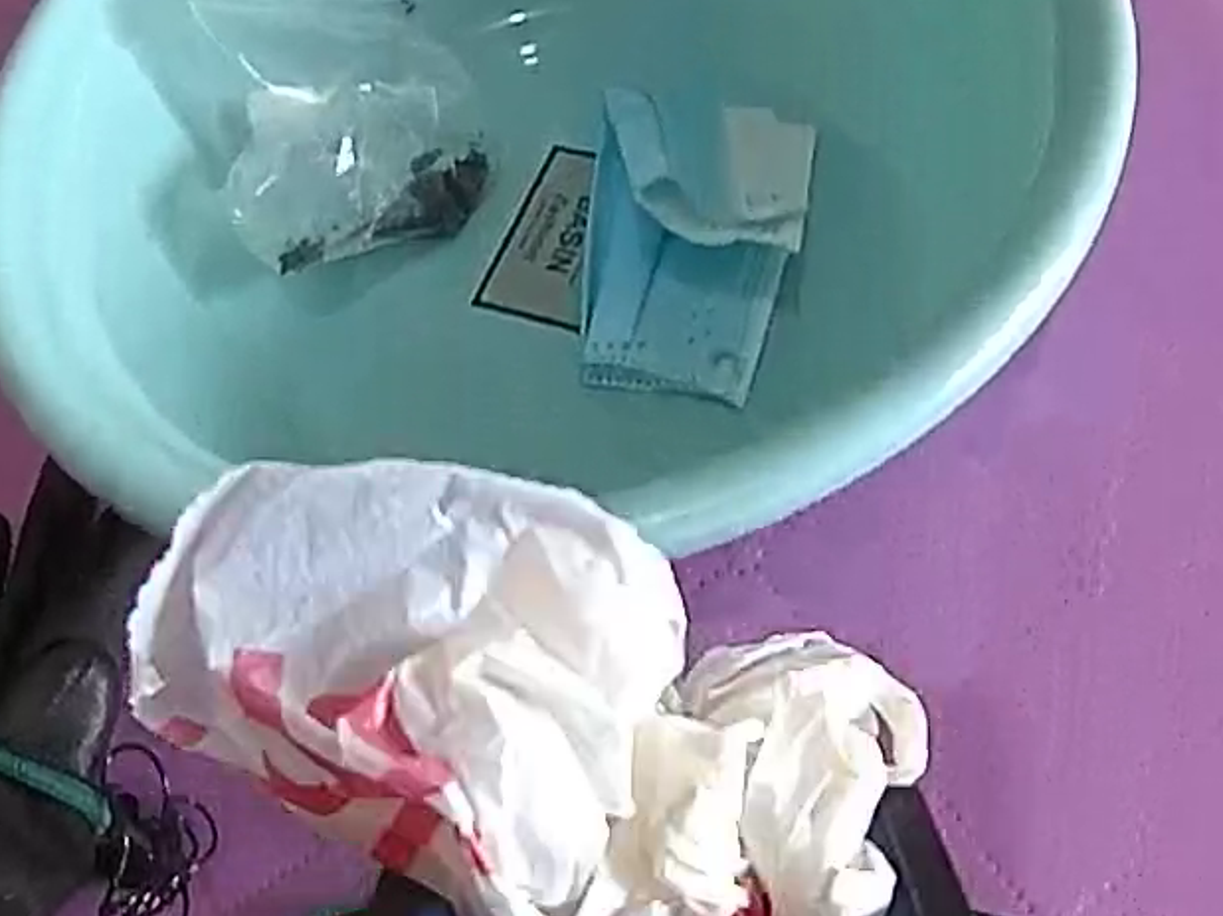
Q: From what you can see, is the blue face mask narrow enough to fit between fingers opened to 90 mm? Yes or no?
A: Yes.
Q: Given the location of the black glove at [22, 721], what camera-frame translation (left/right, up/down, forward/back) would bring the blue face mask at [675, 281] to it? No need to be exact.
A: 153 mm left, then 107 mm down, then 52 mm back.
